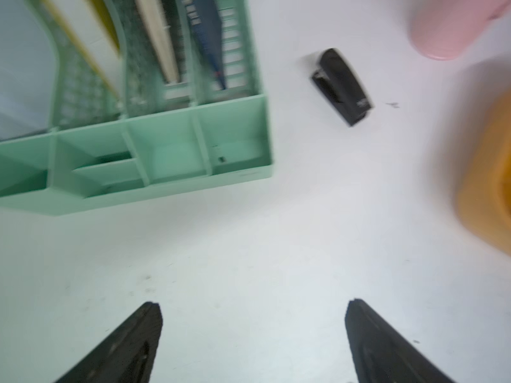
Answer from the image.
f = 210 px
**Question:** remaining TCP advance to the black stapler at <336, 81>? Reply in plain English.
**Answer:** The gripper's remaining advance to be level with the black stapler at <336, 81> is 10.5 inches.

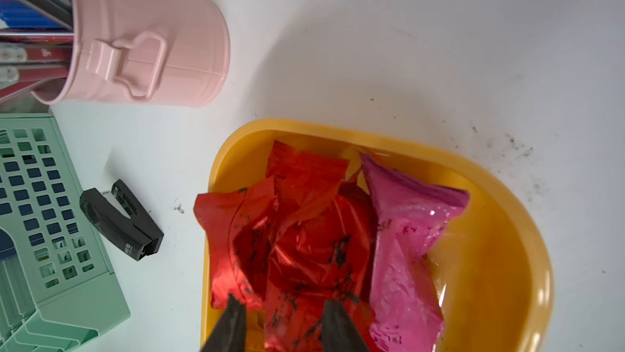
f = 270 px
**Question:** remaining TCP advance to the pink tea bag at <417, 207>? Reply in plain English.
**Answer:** The gripper's remaining advance to be level with the pink tea bag at <417, 207> is 1.7 inches.

